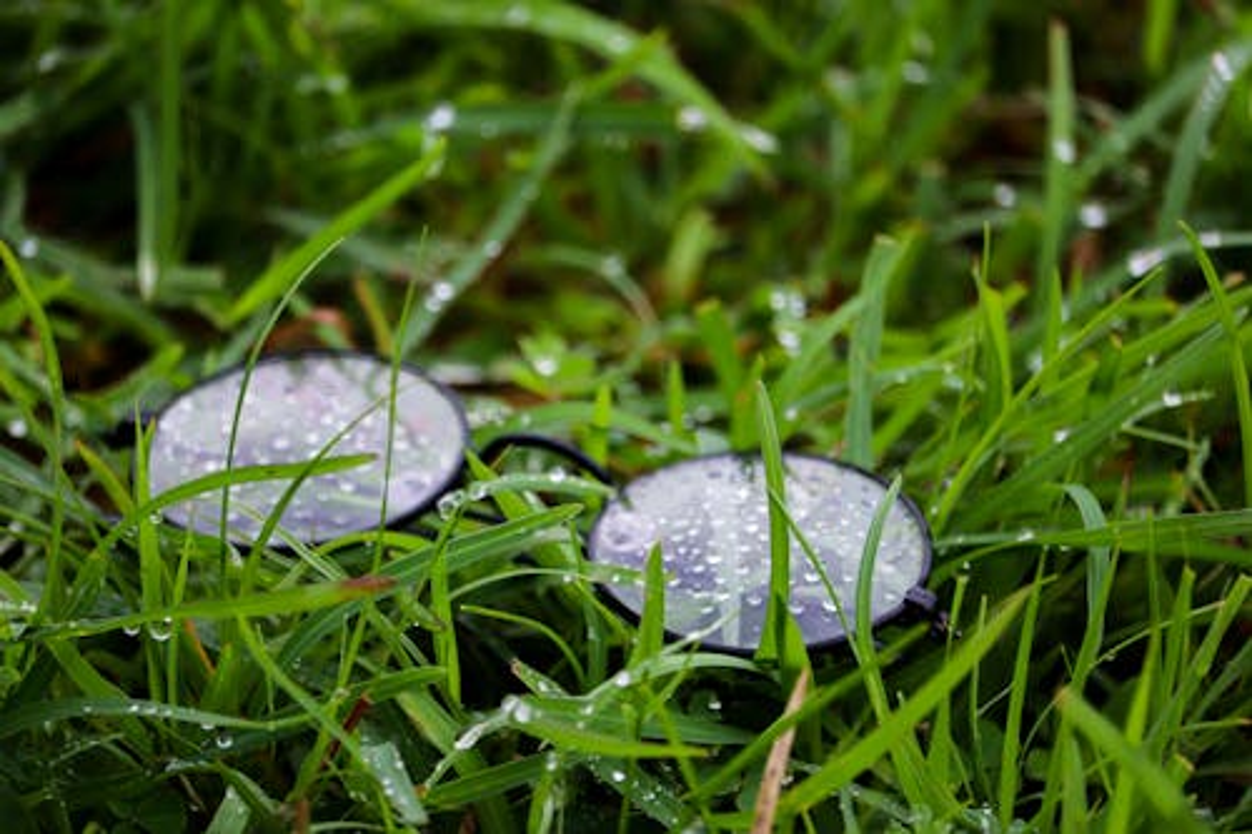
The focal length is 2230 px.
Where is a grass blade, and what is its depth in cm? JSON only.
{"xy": [902, 715], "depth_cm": 28.5}
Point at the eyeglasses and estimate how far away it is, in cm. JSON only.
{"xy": [622, 532], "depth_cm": 33.6}
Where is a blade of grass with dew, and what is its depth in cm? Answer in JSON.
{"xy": [234, 607], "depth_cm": 29.3}
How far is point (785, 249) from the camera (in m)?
0.484
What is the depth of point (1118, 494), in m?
0.352
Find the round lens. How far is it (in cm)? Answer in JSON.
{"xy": [737, 547], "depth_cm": 32.7}
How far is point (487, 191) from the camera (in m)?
0.483
